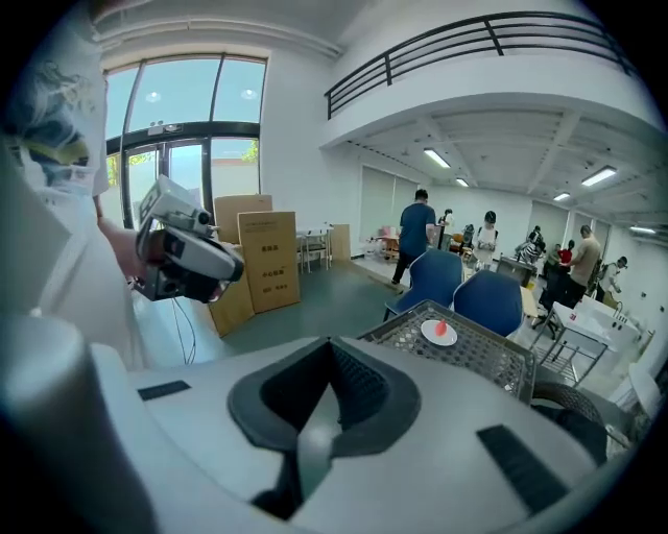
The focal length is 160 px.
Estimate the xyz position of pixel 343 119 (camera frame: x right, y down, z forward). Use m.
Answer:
(0.185, -2.502, 2.188)

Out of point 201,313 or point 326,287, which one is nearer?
point 201,313

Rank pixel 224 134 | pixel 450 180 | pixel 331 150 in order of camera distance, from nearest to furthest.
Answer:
pixel 224 134, pixel 331 150, pixel 450 180

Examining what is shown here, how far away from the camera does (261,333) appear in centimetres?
138.8

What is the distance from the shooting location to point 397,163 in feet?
14.526

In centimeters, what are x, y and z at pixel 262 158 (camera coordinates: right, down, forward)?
(-131.3, -195.0, 247.5)

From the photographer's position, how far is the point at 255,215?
1.385 m

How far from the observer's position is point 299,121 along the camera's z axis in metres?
2.525

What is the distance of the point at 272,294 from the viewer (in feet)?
5.660

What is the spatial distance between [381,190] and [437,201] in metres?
3.220

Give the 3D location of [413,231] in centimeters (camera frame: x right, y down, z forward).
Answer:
(112.4, -44.5, 204.3)

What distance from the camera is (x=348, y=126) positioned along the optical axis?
7.072ft

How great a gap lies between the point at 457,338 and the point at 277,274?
1.651 m

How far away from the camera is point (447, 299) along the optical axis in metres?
1.040

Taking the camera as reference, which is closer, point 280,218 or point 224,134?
point 280,218

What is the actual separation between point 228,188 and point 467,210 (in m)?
7.640

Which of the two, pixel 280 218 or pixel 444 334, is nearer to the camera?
pixel 444 334

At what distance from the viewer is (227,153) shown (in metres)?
2.279

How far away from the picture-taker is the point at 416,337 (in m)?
0.566

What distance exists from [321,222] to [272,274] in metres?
2.213

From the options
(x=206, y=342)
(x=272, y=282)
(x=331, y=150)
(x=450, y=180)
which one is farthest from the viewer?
(x=450, y=180)

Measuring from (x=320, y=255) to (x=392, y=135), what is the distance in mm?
2980

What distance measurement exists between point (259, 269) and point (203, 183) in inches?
88.60
